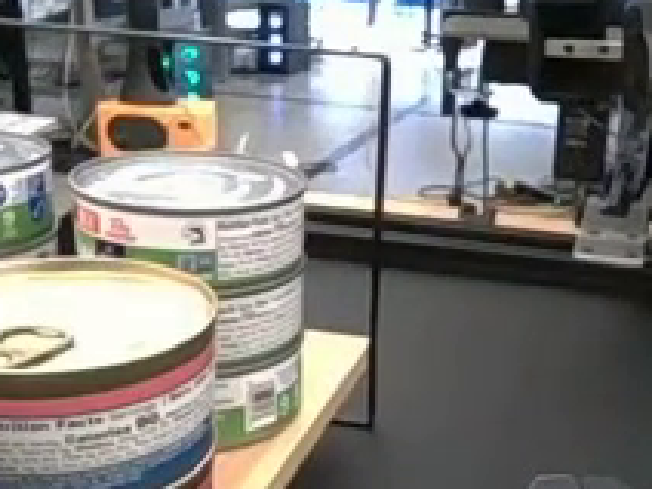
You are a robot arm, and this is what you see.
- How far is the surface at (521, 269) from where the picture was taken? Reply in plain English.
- From the viewpoint of this photo, the surface at (521, 269) is 72.2 cm away.
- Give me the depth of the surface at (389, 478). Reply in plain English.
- Relative to the camera, the surface at (389, 478) sits at a depth of 44.5 cm.
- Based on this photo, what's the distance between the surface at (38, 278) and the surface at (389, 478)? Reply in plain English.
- The surface at (38, 278) and the surface at (389, 478) sit about 20.2 cm from each other.
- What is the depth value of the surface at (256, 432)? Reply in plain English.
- In this image, the depth of the surface at (256, 432) is roughly 38.1 cm.
